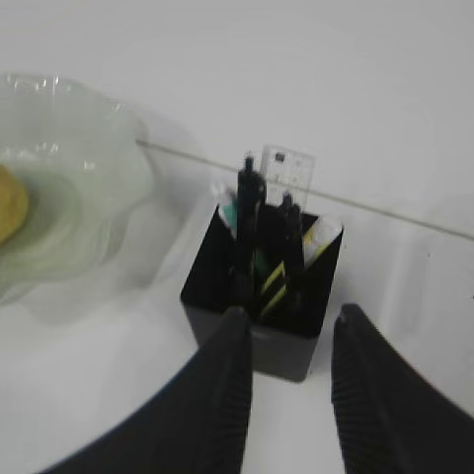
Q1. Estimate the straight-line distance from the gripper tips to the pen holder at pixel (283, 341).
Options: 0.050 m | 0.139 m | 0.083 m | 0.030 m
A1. 0.139 m

